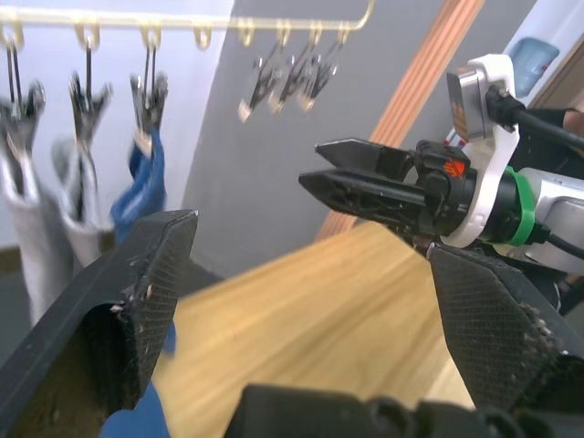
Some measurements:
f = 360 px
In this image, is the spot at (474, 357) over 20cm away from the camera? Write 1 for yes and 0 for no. 0
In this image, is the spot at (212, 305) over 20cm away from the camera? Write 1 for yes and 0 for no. 1
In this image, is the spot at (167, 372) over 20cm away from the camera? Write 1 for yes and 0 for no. 1
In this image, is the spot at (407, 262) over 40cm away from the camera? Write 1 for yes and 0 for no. 1
